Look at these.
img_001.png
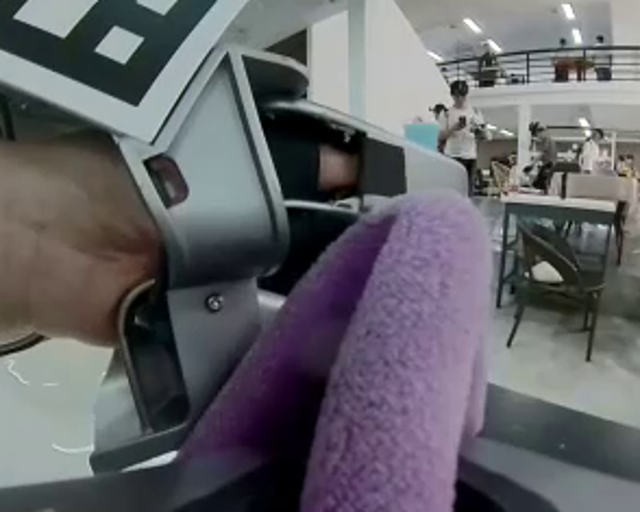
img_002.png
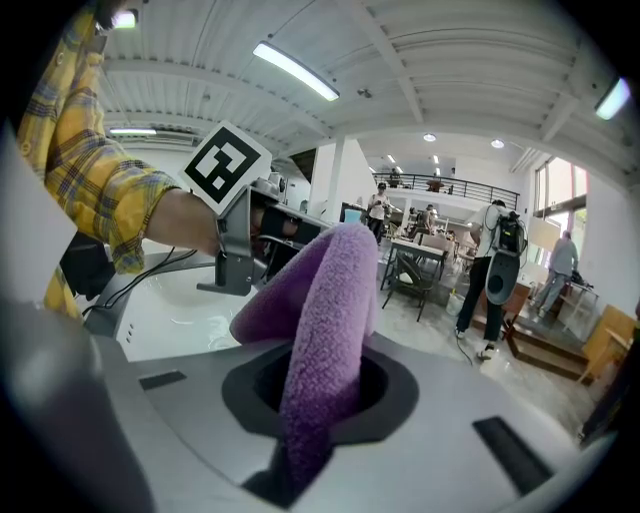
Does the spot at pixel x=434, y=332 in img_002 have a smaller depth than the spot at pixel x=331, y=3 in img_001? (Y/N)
Y
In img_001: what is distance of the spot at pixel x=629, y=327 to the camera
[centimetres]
150 centimeters
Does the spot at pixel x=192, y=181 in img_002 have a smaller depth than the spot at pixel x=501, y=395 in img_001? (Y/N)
Y
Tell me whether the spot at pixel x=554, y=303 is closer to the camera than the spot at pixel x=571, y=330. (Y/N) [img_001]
N
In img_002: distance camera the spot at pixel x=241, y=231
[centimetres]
11 centimeters
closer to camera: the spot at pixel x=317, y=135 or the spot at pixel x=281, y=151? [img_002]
the spot at pixel x=317, y=135
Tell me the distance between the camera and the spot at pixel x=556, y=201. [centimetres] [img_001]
177 centimeters
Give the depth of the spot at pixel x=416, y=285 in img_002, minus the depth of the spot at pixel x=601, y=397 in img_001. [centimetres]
38 centimeters
